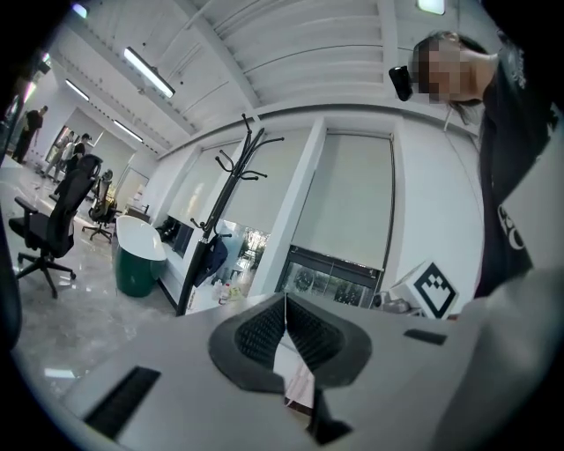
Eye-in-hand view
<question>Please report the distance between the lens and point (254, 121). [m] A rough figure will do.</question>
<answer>1.76</answer>
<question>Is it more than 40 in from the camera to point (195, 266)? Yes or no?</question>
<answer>No.</answer>
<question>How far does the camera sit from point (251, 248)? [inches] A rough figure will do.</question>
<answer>58</answer>
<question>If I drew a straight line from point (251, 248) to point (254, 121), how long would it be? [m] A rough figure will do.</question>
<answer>1.93</answer>
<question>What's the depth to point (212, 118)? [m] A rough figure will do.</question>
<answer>2.04</answer>
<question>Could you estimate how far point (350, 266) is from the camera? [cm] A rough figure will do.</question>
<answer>96</answer>
